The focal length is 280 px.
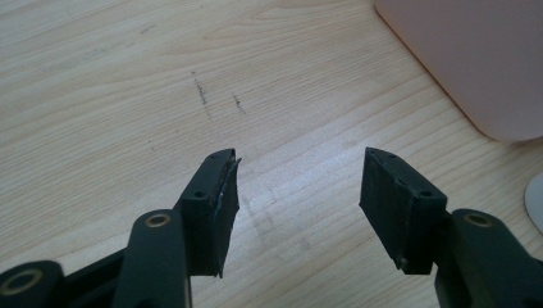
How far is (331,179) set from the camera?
6.73 inches

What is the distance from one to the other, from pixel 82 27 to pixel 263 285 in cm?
23.6

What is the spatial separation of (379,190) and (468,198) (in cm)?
11.1

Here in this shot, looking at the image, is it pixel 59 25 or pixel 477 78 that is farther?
pixel 59 25

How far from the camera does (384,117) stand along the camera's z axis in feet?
0.60

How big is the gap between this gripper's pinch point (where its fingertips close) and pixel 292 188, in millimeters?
58

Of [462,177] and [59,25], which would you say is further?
[59,25]

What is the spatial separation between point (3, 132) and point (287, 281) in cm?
21.7

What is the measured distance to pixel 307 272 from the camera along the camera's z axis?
15.5 centimetres

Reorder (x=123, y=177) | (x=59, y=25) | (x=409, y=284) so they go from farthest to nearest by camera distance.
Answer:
(x=59, y=25), (x=123, y=177), (x=409, y=284)

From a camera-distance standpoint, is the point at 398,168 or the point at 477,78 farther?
the point at 477,78

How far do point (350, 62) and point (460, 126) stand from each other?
0.08 metres

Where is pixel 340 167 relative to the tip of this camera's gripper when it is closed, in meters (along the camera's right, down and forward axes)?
(0.033, 0.001, 0.060)

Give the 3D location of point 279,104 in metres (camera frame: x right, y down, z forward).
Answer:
(0.005, -0.034, 0.189)

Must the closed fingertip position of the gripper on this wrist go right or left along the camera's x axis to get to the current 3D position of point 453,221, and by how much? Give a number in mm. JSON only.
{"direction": "right", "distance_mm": 34}

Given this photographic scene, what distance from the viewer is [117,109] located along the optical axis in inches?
7.63

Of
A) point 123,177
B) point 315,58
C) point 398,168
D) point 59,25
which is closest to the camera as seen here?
point 398,168

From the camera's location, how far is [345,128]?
181 millimetres

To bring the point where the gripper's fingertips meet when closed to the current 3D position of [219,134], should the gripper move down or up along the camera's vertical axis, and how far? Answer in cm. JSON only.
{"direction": "up", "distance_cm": 2.1}

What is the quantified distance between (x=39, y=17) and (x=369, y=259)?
0.31 meters

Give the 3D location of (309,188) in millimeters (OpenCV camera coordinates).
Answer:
(23, 21, 170)

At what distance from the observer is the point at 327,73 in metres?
0.20

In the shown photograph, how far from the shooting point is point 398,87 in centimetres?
18.9

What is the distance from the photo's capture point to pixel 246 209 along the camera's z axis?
16.8cm

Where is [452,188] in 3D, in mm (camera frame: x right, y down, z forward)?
(109, 20, 166)

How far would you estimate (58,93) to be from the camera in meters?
0.20

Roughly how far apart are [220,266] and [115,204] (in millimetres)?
125
